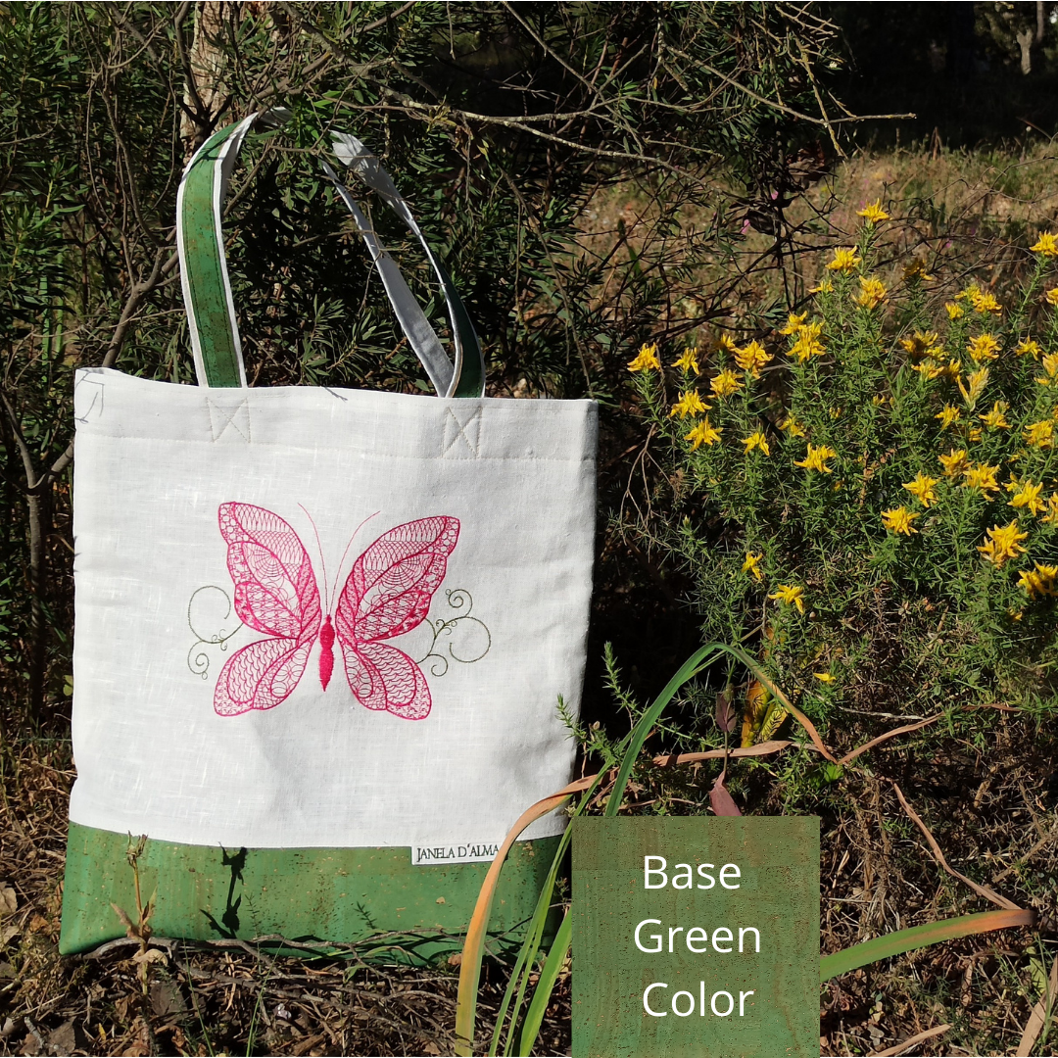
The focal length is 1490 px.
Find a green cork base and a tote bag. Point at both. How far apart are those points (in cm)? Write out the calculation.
Green cork base: at (292, 895), depth ≈ 107.6 cm
Tote bag: at (320, 626), depth ≈ 106.8 cm
Offset in the image plane ≈ 19.6 cm
Depth offset = 107.6 − 106.8 = 0.8 cm
Distance = √(offset in the image plane² + depth offset²) = √(19.6² + 0.8²) = 19.6 cm
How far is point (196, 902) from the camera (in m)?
1.070
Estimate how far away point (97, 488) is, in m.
1.066
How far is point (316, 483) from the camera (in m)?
1.059
